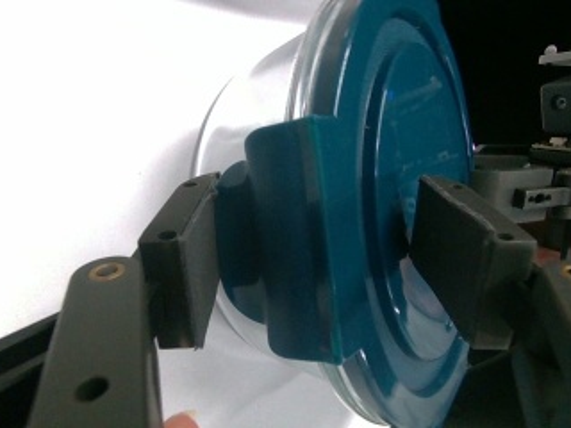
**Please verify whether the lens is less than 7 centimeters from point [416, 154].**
no

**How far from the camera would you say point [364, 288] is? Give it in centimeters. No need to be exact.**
~9 centimeters

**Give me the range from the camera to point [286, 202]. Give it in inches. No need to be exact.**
~3 inches

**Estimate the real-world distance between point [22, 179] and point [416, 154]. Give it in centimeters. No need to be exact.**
~12 centimeters

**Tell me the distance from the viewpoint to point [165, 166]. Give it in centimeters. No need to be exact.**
~15 centimeters

